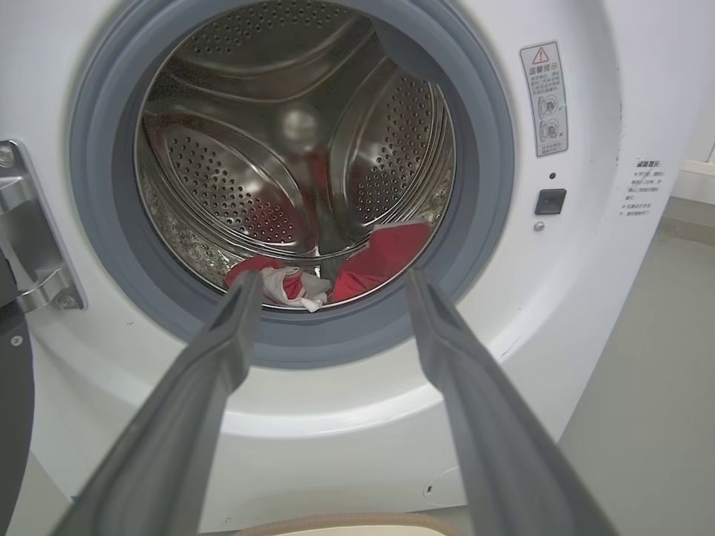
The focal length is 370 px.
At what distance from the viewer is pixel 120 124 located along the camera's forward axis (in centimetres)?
24.4

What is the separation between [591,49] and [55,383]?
0.516m

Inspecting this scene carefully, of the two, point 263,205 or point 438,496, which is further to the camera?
point 263,205

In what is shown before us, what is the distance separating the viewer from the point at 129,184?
0.965 ft

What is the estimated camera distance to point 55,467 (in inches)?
15.05

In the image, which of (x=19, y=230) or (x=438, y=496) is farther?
(x=438, y=496)

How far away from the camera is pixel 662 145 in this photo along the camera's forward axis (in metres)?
0.278

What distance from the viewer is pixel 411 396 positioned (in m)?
0.406

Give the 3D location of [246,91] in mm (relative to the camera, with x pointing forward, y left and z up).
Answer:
(577, 182, 287)

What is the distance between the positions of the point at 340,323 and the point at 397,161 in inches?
16.12

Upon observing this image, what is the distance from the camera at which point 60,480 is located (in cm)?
39.6

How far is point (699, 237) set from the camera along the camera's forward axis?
4.199ft

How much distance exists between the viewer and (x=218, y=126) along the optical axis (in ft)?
1.982

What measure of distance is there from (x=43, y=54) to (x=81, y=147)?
0.060m

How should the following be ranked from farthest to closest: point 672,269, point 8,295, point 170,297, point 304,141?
point 672,269, point 304,141, point 170,297, point 8,295

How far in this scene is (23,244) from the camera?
26.4 cm

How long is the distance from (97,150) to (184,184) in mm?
435

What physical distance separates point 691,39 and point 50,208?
476 mm

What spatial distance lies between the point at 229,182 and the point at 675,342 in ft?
3.430

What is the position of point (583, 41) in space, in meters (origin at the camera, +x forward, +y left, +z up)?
(0.246, -0.155, 0.156)

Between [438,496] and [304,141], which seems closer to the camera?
[438,496]

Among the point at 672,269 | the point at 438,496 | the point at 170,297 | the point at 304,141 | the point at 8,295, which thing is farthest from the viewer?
the point at 672,269

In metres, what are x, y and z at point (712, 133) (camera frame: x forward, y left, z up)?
(1.310, -1.300, 0.492)
